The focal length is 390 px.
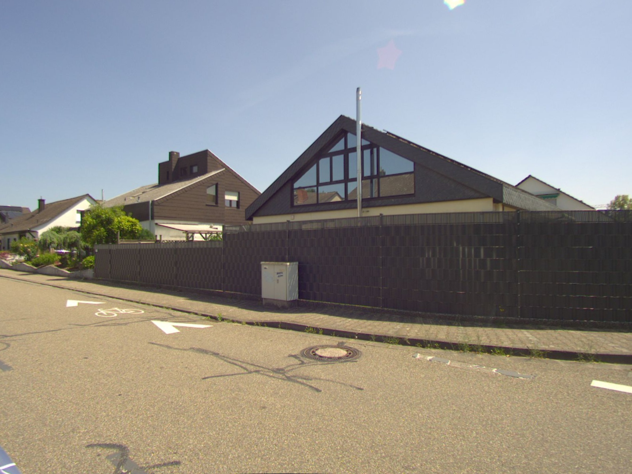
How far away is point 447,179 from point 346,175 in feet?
14.2

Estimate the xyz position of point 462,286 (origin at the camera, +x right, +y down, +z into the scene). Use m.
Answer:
(2.59, 0.85, 7.21)

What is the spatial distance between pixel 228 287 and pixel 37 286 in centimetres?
807

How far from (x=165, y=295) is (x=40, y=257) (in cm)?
1798

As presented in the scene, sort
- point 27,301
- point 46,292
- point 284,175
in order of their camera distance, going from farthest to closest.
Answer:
point 284,175 > point 46,292 > point 27,301

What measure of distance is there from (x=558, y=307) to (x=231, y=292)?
7.42 m

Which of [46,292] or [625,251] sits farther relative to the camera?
[46,292]

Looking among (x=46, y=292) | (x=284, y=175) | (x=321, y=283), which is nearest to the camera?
(x=321, y=283)

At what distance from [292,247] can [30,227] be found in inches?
1498

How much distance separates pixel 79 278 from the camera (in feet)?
53.9

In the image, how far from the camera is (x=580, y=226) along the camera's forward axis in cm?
690

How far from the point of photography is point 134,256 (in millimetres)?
14354

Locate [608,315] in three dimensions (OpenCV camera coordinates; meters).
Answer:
(4.65, 1.21, 6.65)

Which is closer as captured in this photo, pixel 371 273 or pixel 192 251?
pixel 371 273

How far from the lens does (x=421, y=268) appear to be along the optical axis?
24.5 ft

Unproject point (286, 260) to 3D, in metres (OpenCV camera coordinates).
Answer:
(-0.67, 0.51, 8.87)

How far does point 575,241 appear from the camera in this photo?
688cm

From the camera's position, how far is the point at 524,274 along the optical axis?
6939mm

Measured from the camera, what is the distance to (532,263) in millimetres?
6985

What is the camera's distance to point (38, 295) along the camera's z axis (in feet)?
35.6

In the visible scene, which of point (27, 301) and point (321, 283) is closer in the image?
point (321, 283)

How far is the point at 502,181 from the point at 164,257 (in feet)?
36.8

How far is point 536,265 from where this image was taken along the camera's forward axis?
6.99 m
